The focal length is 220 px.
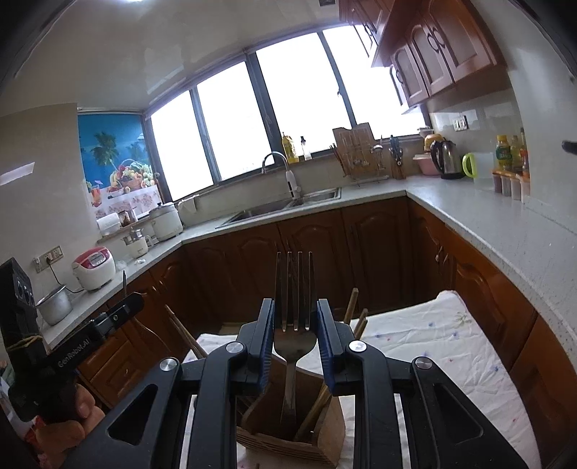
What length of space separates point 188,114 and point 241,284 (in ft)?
5.768

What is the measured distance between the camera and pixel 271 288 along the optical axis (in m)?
1.435

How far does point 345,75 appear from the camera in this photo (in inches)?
57.76

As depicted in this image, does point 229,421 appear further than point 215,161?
No

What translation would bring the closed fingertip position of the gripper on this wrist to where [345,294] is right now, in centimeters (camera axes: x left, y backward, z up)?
(-33.0, -119.9, -25.8)

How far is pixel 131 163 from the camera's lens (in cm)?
161.2

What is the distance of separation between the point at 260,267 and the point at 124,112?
209.9 cm

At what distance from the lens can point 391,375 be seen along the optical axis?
0.063 meters

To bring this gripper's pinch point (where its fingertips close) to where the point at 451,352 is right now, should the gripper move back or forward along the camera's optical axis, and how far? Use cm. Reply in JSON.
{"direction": "forward", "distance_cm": 12.4}

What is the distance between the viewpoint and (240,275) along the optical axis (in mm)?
1432

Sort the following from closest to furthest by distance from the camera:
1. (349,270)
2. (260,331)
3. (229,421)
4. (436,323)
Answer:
1. (229,421)
2. (260,331)
3. (436,323)
4. (349,270)

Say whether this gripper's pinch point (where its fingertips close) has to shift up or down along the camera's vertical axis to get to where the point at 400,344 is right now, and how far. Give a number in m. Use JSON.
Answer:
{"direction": "down", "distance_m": 0.127}

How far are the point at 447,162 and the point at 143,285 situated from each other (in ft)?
6.020

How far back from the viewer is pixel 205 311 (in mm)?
1575

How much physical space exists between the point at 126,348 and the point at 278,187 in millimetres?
1580

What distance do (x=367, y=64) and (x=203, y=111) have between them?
5.186 feet

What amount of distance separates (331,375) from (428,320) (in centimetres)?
36.8

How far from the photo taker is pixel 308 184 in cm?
169.8

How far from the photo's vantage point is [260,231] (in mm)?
1267

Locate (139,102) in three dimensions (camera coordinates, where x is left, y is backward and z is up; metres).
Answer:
(1.562, -1.483, 1.468)

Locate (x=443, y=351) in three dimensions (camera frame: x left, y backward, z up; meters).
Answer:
(-0.239, -0.262, -0.166)

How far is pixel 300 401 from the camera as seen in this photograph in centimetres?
17.6

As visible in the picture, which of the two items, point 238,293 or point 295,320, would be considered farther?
point 238,293

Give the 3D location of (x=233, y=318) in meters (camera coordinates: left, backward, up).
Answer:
(0.465, -1.638, -0.562)

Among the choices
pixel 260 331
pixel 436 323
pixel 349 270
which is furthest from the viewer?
pixel 349 270

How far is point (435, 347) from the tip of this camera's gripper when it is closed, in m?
0.301

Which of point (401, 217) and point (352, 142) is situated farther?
point (352, 142)
